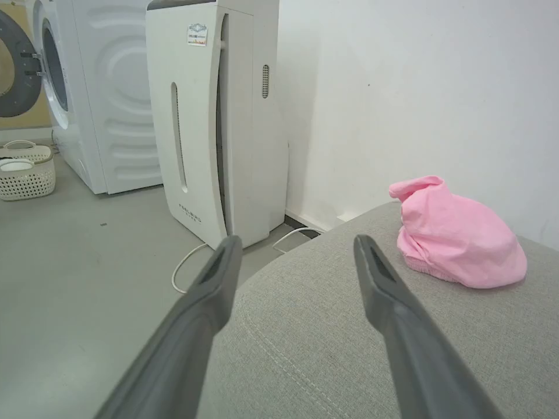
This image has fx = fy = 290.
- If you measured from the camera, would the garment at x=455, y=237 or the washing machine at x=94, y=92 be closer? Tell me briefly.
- Should be the garment.
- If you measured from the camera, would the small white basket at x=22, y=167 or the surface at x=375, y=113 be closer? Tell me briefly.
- Should be the surface at x=375, y=113.
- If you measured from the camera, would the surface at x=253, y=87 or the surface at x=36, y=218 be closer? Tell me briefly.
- Should be the surface at x=253, y=87.
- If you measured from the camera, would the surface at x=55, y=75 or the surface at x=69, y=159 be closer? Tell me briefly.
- Should be the surface at x=55, y=75.
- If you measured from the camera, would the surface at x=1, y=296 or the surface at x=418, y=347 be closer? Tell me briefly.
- Should be the surface at x=418, y=347.
